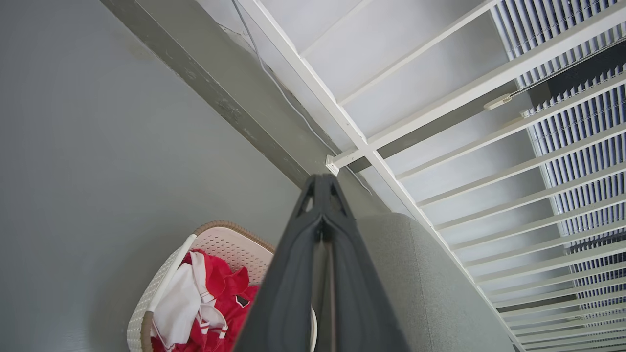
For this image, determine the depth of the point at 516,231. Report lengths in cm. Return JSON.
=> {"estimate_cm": 102.0}
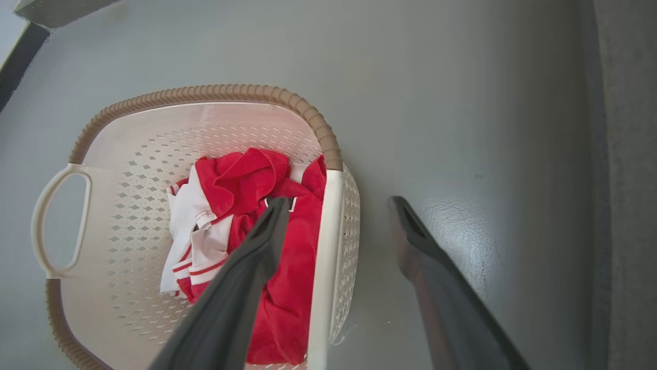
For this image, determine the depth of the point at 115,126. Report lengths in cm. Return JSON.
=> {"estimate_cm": 22.9}
